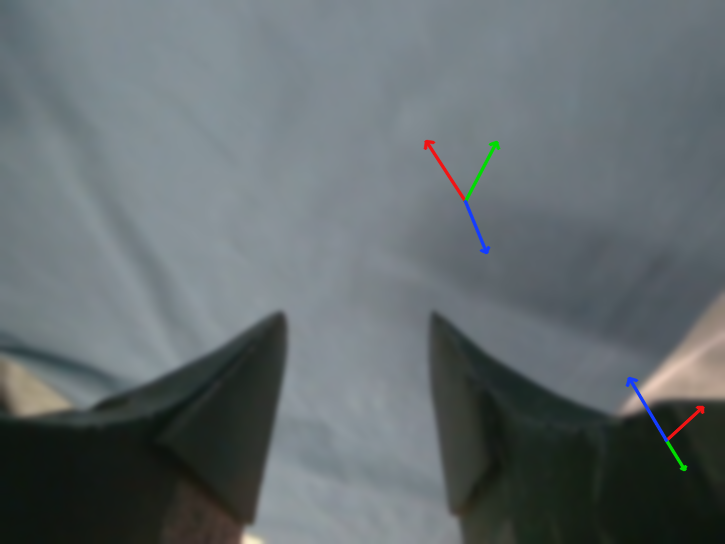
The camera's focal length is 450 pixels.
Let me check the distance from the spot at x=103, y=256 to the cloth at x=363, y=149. It comes to 17.9 centimetres.
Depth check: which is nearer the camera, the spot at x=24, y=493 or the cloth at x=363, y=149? The spot at x=24, y=493 is nearer the lens.
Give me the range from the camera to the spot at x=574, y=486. Depth: 4.8 centimetres.
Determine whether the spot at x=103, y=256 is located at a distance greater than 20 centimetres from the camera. yes
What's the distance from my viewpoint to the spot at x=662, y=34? Depth: 13.1 centimetres.
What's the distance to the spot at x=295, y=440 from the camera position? I'd estimate 25.7 centimetres.
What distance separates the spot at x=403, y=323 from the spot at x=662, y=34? About 13.8 centimetres apart.
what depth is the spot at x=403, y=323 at 20.1 centimetres or so.
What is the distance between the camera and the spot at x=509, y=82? Around 15.0 centimetres.
